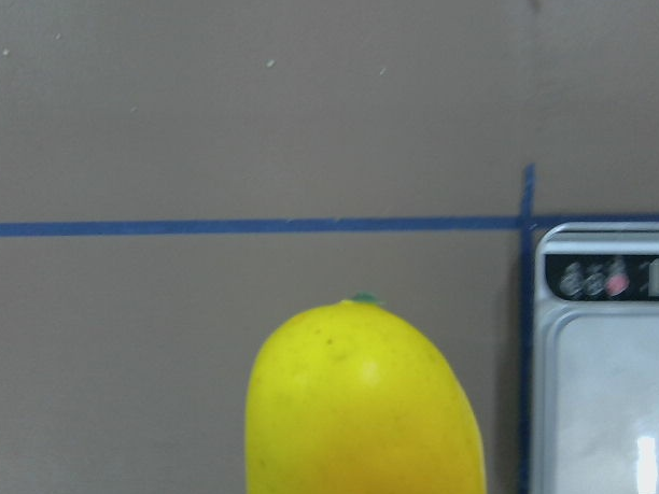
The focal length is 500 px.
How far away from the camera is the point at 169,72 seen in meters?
0.36

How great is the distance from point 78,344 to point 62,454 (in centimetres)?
7.9

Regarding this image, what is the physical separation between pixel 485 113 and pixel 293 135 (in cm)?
13.6

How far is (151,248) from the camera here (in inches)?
14.03

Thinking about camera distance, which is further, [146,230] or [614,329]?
[146,230]

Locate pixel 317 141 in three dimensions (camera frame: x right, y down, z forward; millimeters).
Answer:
(-9, -75, 355)

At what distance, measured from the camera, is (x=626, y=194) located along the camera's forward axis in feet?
1.14

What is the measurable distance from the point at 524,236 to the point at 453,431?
0.25m

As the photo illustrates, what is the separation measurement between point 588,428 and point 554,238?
121 mm

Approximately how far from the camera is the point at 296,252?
13.95 inches

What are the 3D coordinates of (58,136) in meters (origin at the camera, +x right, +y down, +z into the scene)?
(-0.194, -0.079, 0.359)

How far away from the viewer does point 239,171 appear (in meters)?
0.36

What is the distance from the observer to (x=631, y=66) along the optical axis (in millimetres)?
351

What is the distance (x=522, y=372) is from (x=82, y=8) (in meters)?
0.41

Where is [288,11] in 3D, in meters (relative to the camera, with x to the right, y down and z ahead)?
(-0.029, -0.167, 0.357)

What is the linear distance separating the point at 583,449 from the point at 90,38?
0.43 m

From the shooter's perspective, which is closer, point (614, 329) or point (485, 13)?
point (614, 329)

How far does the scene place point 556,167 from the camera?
351 millimetres

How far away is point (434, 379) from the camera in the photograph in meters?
0.14

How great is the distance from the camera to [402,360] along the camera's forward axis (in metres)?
0.14
